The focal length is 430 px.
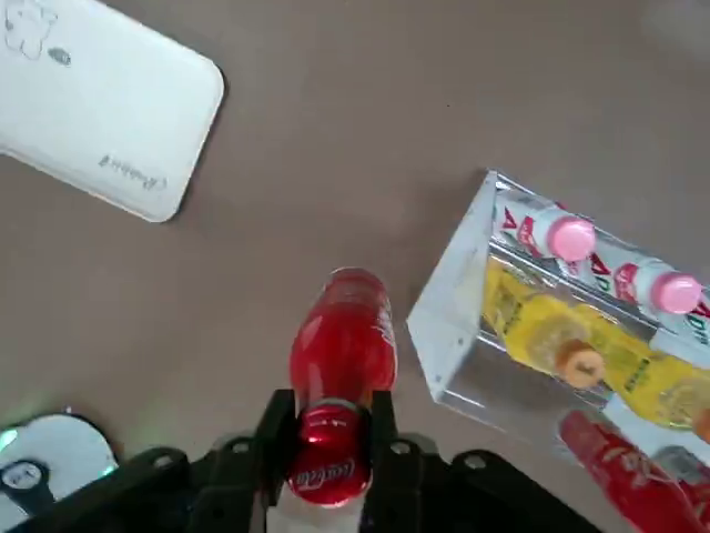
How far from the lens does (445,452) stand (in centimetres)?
67.1

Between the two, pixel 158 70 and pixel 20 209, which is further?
pixel 20 209

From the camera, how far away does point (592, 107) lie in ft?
1.799

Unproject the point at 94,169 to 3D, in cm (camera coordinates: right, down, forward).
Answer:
(-34.4, -13.6, 56.1)

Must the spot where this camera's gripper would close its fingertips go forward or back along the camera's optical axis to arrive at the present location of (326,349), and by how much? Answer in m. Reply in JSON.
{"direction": "forward", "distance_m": 0.025}

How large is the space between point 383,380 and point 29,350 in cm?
66.7

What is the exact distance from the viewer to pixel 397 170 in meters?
0.566

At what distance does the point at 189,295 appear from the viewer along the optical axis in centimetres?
60.7

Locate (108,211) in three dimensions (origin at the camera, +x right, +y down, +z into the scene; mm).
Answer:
(-336, -82, 577)

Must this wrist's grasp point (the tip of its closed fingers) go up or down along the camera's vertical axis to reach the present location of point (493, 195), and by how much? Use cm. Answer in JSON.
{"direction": "up", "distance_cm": 14.3}

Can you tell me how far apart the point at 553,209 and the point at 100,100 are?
21.83 inches

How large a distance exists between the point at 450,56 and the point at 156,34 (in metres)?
0.363

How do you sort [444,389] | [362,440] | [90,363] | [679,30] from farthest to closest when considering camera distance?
1. [90,363]
2. [679,30]
3. [444,389]
4. [362,440]

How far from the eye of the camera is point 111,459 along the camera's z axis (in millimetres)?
662

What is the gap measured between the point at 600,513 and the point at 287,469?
0.781 m

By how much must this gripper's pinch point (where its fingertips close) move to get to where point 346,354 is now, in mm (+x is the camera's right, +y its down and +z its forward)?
(4, -17, 21)

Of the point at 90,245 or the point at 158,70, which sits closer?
the point at 158,70

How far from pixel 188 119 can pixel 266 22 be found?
0.505ft

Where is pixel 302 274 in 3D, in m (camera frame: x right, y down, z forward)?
(-0.076, 0.003, 0.600)

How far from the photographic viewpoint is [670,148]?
561mm

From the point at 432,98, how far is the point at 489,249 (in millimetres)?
218

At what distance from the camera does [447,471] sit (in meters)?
0.107

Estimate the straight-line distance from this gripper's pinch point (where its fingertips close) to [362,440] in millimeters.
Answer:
24

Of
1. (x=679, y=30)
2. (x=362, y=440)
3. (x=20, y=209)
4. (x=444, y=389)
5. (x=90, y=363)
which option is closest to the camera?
(x=362, y=440)

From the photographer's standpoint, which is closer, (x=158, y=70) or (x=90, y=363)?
(x=158, y=70)

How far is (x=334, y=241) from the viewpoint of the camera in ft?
1.932

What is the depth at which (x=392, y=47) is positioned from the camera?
1.739 ft
